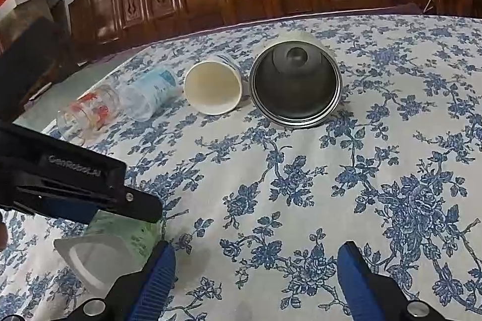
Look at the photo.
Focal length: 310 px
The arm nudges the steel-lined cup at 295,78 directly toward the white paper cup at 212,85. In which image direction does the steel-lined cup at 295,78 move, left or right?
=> left
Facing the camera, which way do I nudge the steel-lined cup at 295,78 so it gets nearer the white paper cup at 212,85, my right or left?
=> right
